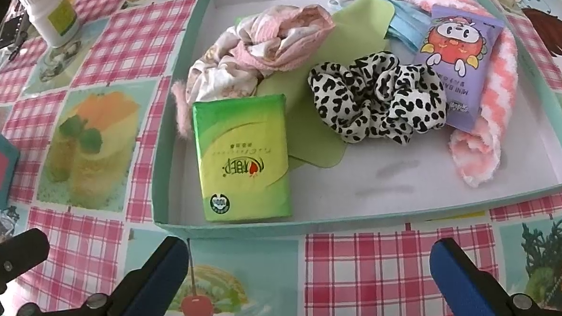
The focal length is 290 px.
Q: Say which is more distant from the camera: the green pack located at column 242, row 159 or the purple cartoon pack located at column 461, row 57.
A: The purple cartoon pack is farther.
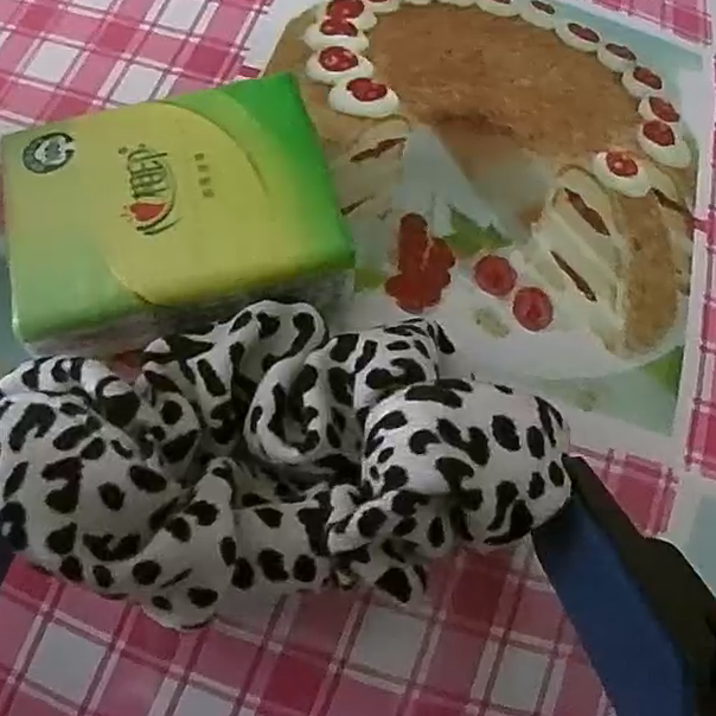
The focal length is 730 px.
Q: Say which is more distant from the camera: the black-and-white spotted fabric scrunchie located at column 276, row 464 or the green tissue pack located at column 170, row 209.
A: The green tissue pack is farther.
